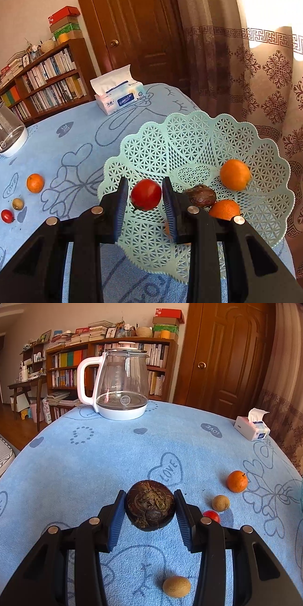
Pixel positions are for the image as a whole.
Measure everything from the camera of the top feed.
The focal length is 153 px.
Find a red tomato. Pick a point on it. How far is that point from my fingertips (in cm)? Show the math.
Where the fingertips would meet: pixel (145, 185), depth ≈ 12.9 cm
Red tomato: pixel (146, 197), depth ≈ 10.4 cm
Forward = object depth − fingertip depth = 10.4 − 12.9 = -2.5 cm
Right of the fingertips ≈ 0.1 cm
Down from the fingertips ≈ 0.2 cm
Total distance = √(forward² + right² + down²) = √((-2.5)² + 0.1² + 0.2²) = 2.5 cm
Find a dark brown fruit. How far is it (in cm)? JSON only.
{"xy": [200, 195], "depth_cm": 14.0}
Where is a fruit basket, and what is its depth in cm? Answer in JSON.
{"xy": [195, 140], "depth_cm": 22.5}
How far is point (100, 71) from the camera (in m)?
1.26
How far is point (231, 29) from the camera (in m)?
0.52
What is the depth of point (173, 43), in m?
1.04
